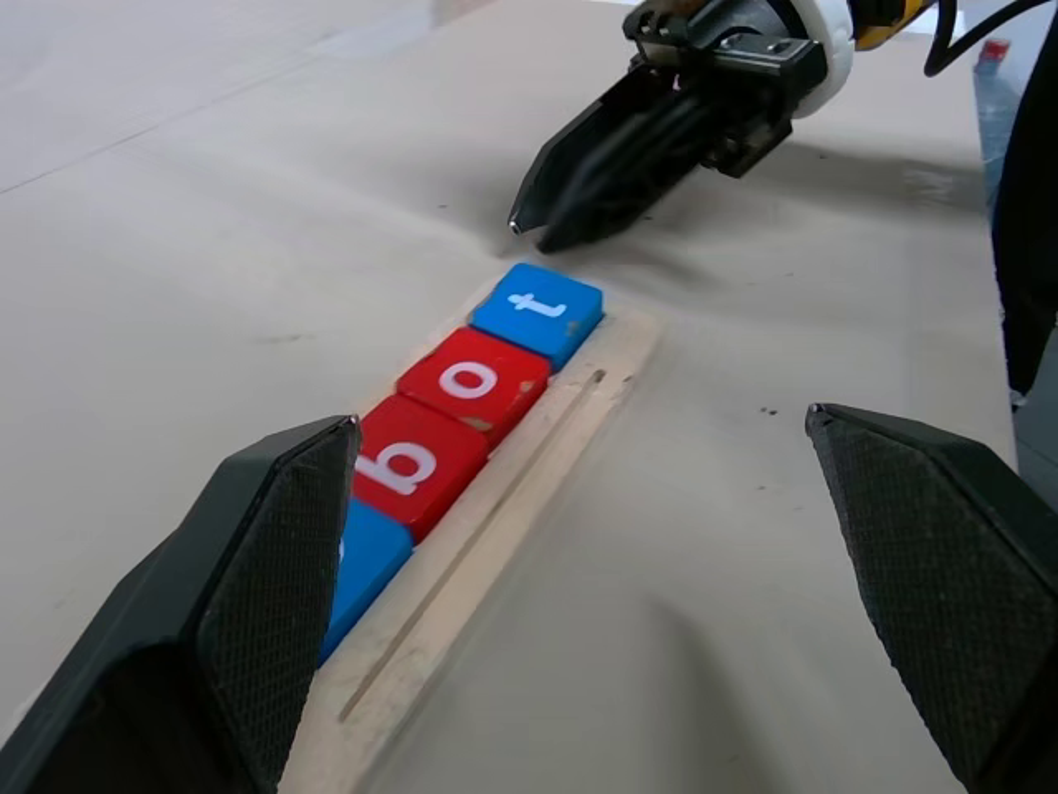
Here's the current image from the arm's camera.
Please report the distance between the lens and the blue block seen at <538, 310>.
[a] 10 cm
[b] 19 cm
b
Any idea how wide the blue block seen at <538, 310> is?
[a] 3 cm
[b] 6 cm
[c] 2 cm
a
